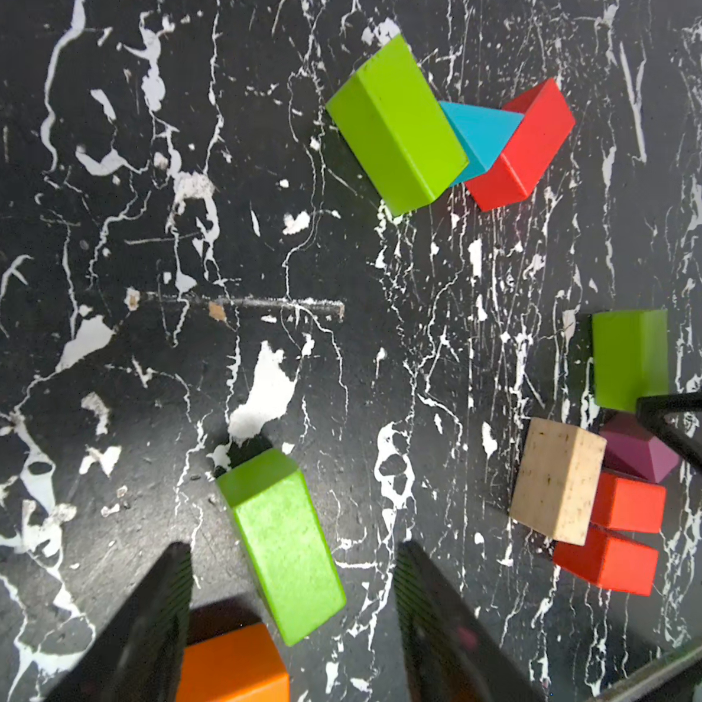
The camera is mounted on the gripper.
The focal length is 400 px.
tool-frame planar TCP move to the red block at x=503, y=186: Right 106 millimetres, up 63 millimetres.
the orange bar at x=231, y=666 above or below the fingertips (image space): Below.
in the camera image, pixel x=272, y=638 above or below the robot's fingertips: Below.
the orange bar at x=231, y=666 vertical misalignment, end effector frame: Down 86 millimetres.
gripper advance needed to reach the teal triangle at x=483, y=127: 142 millimetres.
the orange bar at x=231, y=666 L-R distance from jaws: Left 25 millimetres.
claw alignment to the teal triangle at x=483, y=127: Right 87 millimetres, up 88 millimetres.
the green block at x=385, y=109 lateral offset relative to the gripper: Right 37 millimetres.
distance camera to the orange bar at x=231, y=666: 153 millimetres.
